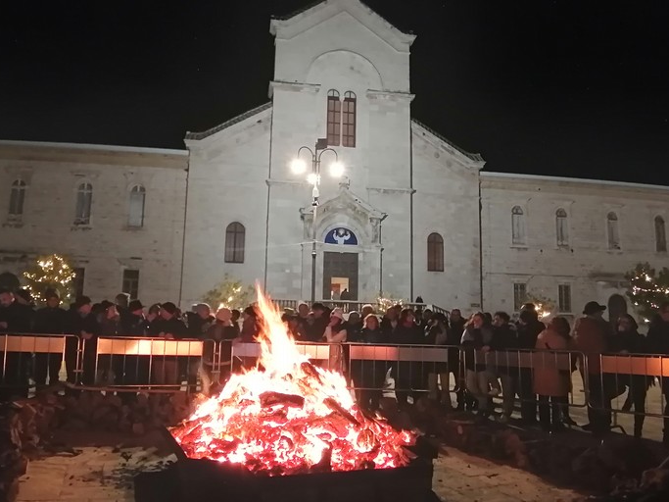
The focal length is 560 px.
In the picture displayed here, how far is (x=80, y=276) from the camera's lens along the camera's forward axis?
27.8 m

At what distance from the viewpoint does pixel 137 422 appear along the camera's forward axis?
29.9ft

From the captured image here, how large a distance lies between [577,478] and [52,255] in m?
25.8

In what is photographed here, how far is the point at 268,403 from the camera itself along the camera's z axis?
19.2 feet

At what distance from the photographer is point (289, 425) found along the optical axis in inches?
220

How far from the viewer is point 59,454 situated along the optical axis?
7668 mm

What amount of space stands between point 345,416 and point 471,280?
81.6 ft

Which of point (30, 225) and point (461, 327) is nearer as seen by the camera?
point (461, 327)

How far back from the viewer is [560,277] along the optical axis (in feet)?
106

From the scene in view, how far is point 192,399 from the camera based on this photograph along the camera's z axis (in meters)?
9.61

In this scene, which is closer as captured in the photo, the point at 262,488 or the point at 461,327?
the point at 262,488

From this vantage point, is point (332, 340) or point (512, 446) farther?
point (332, 340)

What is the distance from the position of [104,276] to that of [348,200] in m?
12.7

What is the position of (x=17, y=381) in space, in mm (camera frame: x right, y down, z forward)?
(-5503, 2268, 9707)

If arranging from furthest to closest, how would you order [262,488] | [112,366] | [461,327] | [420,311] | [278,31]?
[278,31]
[420,311]
[461,327]
[112,366]
[262,488]

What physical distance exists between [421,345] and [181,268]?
19513 mm

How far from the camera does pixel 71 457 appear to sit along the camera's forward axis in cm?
756

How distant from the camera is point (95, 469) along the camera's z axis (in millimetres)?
7027

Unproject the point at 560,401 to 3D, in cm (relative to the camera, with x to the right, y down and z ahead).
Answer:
(367, 243, 901)

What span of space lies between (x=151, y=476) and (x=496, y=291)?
27.5 metres

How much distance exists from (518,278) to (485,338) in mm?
22090

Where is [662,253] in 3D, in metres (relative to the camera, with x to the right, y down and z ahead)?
(20.07, 0.15, 33.97)

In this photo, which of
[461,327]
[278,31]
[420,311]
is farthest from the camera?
[278,31]
